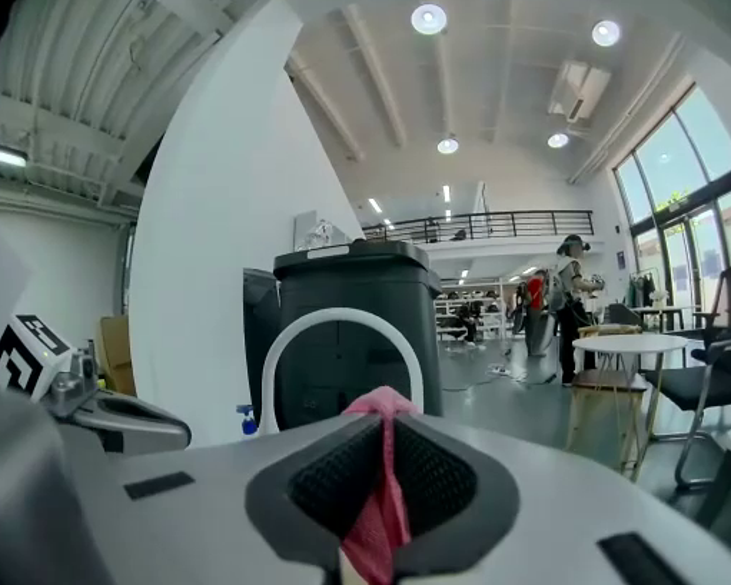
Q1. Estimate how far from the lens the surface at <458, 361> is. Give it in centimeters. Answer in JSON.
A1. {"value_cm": 317.8}

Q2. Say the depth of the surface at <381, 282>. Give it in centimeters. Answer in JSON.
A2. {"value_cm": 61.3}

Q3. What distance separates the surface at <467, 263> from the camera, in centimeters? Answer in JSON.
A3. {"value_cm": 538.5}

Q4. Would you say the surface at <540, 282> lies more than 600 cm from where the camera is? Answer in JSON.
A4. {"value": false}

